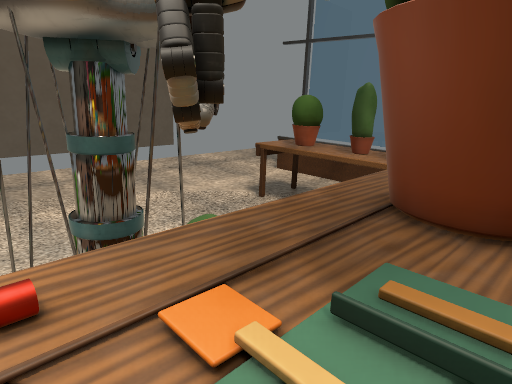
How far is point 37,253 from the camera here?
7.253ft

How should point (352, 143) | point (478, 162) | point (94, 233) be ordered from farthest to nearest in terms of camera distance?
point (352, 143) → point (94, 233) → point (478, 162)

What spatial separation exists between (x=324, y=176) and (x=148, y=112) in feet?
12.12

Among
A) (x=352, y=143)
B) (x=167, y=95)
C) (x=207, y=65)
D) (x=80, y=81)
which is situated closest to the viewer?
(x=207, y=65)

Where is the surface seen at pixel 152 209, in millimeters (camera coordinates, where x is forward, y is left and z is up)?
(3130, 913, -154)

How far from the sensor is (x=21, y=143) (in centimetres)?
520.7

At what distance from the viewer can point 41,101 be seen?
17.325ft

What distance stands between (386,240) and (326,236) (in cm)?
5.8

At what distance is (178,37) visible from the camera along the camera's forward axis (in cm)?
17.9

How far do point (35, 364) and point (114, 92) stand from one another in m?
0.58

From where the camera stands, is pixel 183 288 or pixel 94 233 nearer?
pixel 183 288

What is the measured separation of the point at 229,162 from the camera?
215.27 inches

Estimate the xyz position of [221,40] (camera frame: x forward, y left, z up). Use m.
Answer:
(0.196, 0.019, 0.084)

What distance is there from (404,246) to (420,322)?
133 millimetres

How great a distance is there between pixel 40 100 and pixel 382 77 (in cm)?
602.6

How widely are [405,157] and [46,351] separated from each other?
0.36m

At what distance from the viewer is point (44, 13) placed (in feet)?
1.71

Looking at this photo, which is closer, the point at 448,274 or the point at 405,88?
the point at 448,274

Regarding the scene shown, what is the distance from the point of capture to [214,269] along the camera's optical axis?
0.27 metres

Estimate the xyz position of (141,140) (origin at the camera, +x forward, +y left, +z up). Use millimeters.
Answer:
(6584, 2125, 956)

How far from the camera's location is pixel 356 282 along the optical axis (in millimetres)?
264

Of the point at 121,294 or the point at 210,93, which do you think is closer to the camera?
the point at 210,93

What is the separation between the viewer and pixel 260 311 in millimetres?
207
